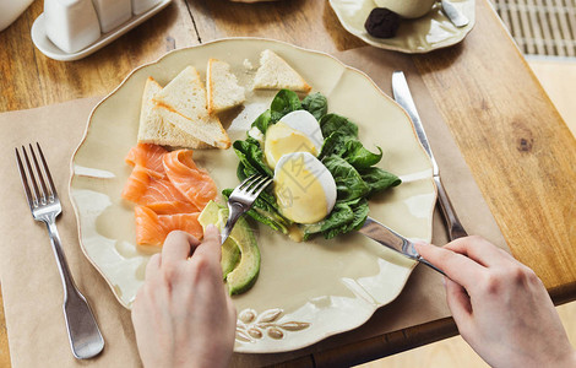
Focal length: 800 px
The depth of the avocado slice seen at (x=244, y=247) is 64 cm.
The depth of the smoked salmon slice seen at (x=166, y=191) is 67 cm.
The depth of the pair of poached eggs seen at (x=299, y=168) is 65 cm.
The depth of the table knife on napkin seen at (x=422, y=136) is 73 cm.
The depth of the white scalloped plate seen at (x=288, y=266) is 64 cm.
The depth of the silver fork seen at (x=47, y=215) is 66 cm.
